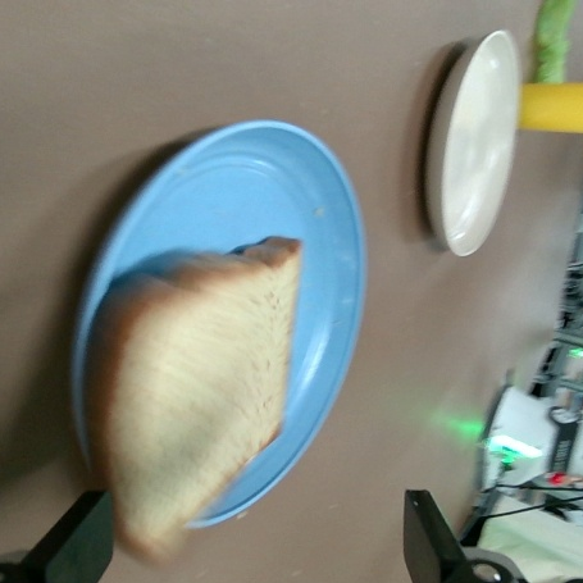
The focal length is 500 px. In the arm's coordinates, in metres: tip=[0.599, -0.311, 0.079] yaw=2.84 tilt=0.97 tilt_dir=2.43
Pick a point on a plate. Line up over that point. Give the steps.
Plate: pixel (263, 178)
Spot straight below the gripper: (171, 450)
Error right in the picture ≈ 0.103 m
Error up in the picture ≈ 0.083 m
Picture right, in the arm's axes = (cos(yaw), sin(yaw)) = (cos(2.84), sin(2.84)) = (-0.955, 0.297)
Picture up, in the arm's axes = (-sin(yaw), cos(yaw)) = (-0.297, -0.955)
Move = error right × picture right + error up × picture up = 0.103 × (-0.955, 0.297) + 0.083 × (-0.297, -0.955) = (-0.123, -0.049) m
Target = tip + move = (0.599, -0.311) + (-0.123, -0.049) = (0.476, -0.360) m
Length of the move = √((-0.123)² + (-0.049)²) = 0.132 m
Lined up to begin with (within 0.02 m)? 0.132 ≥ 0.02, so no
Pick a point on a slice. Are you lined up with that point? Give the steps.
Slice: pixel (197, 385)
Spot straight below the gripper: (171, 450)
Error right in the picture ≈ 0.020 m
Error up in the picture ≈ 0.018 m
Picture right, in the arm's axes = (cos(yaw), sin(yaw)) = (cos(2.84), sin(2.84)) = (-0.955, 0.297)
Picture up, in the arm's axes = (-sin(yaw), cos(yaw)) = (-0.297, -0.955)
Move = error right × picture right + error up × picture up = 0.020 × (-0.955, 0.297) + 0.018 × (-0.297, -0.955) = (-0.024, -0.011) m
Target = tip + move = (0.599, -0.311) + (-0.024, -0.011) = (0.575, -0.322) m
Length of the move = √((-0.024)² + (-0.011)²) = 0.026 m
Lined up (within 0.02 m)? 0.026 ≥ 0.02, so no
